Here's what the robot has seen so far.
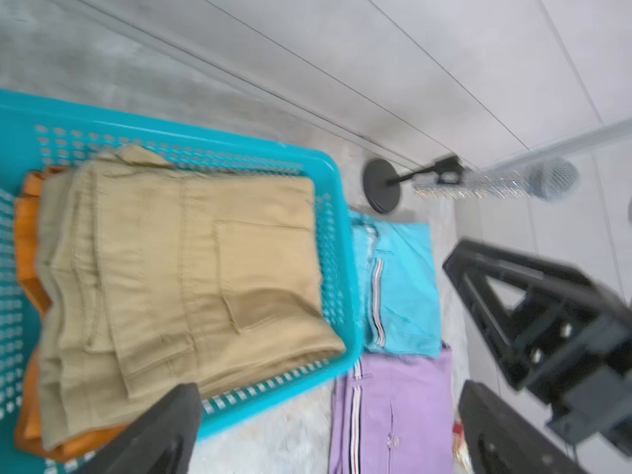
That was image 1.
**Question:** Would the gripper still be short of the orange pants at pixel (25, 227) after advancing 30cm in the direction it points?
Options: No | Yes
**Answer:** No

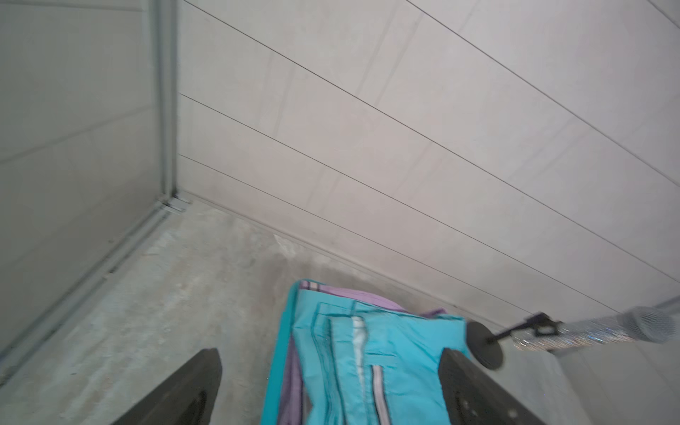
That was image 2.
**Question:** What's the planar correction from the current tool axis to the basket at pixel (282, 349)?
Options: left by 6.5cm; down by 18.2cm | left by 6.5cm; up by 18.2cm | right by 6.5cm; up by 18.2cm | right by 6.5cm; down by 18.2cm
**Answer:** left by 6.5cm; down by 18.2cm

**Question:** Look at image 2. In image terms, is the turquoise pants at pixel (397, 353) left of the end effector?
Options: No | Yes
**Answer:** No

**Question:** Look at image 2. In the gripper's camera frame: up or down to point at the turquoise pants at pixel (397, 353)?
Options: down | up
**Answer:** down

